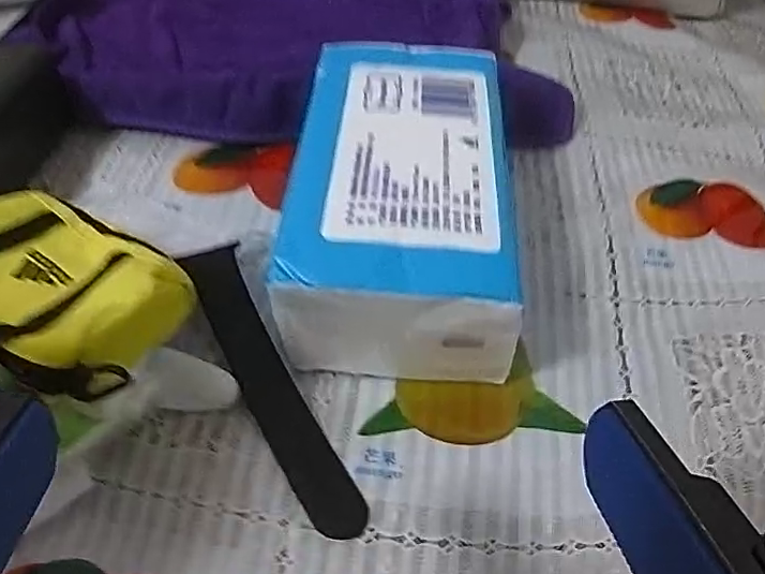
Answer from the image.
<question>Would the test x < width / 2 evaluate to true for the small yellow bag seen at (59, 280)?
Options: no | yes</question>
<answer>yes</answer>
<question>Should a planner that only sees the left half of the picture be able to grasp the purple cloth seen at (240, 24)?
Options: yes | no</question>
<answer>yes</answer>
